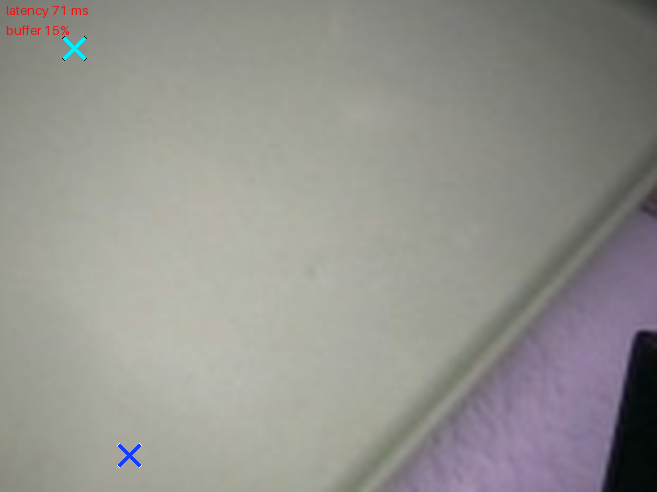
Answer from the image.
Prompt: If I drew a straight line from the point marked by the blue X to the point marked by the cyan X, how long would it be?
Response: Around 12.9 centimeters.

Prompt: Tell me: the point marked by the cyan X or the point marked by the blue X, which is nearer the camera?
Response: The point marked by the blue X.

